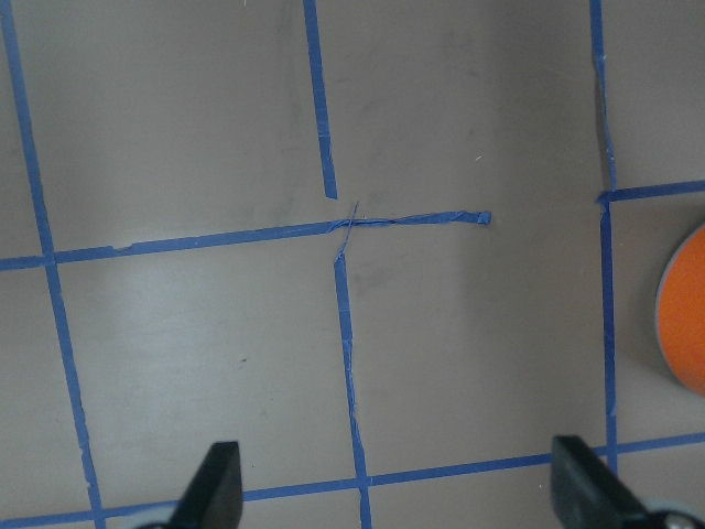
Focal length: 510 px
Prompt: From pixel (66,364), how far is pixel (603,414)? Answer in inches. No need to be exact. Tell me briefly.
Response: About 19 in, straight-line.

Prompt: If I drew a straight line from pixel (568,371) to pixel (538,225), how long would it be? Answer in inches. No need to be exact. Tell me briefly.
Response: Roughly 5 in.

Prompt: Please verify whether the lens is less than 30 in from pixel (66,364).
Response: Yes.

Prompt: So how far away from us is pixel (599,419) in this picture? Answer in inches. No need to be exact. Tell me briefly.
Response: Maybe 19 in.

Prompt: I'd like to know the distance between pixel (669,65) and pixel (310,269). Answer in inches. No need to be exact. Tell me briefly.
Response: It's about 14 in.

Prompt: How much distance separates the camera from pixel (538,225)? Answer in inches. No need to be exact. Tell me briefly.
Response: About 18 in.

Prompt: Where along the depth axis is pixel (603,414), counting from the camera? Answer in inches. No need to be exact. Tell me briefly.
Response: 19 in or so.

